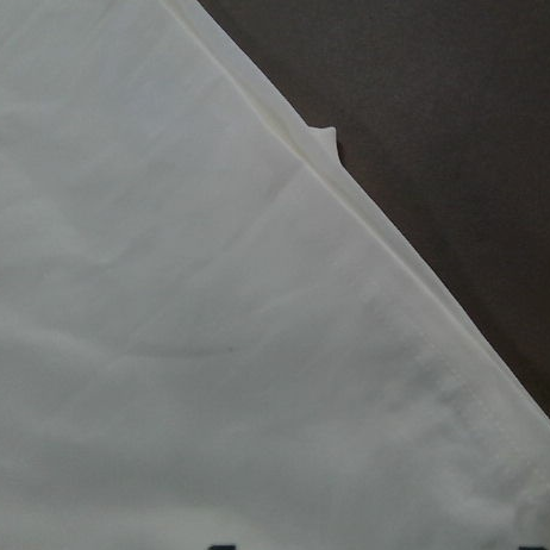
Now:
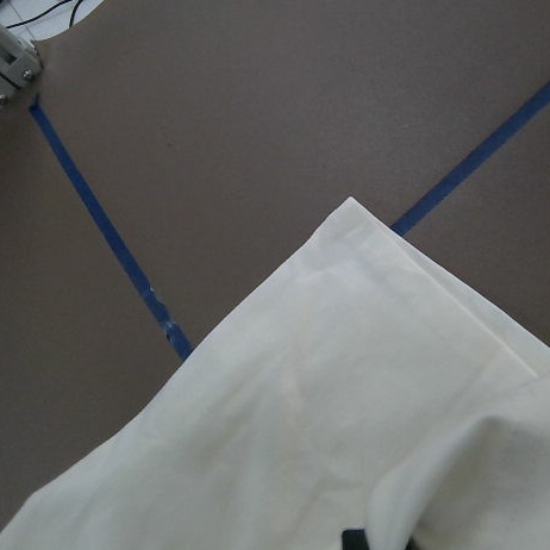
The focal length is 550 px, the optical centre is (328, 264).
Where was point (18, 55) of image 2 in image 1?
out of view
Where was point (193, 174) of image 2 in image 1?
out of view
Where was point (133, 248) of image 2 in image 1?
out of view
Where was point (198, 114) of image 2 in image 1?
out of view
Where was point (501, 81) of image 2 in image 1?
out of view
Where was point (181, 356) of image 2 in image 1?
out of view
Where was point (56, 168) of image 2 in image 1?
out of view
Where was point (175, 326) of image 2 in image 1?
out of view
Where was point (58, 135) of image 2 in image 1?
out of view
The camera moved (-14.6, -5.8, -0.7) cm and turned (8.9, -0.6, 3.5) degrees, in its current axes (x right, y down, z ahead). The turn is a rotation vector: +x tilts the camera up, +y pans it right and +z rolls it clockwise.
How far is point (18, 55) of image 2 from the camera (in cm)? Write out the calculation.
Same point in image 1: out of view, so can't triangulate
Depth ≈ 48.8 cm
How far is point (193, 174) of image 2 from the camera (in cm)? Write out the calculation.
Same point in image 1: out of view, so can't triangulate
Depth ≈ 39.3 cm
